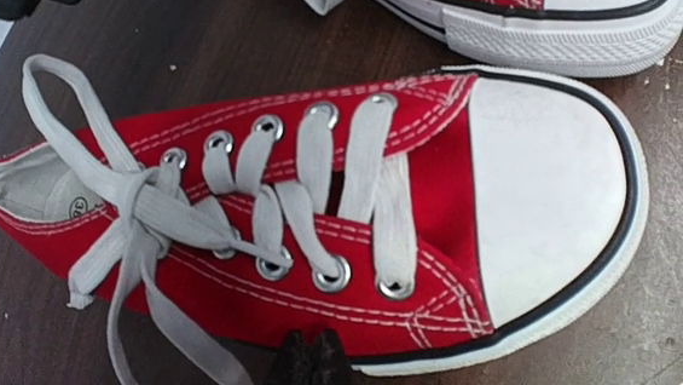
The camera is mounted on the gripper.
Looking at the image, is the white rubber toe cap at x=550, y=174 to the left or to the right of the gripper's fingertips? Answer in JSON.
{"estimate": "right"}

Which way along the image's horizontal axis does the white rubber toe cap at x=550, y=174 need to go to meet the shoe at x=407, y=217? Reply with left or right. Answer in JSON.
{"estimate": "left"}

